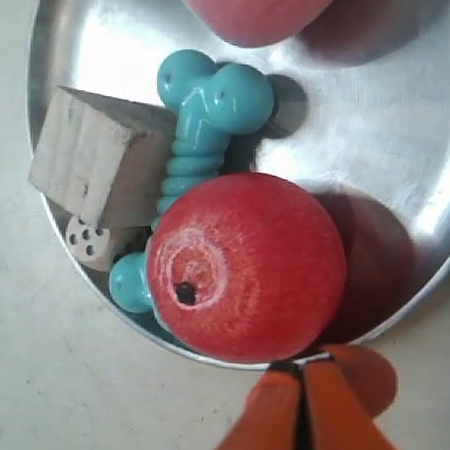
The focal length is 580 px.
Pushing it away from the image centre, which direction does the plate at [394, 120] go: left or right?
a: right b: left
a
Which side of centre, left or right, is the only one the part of the plate at [394, 120] is present in?
a: left b: right
b
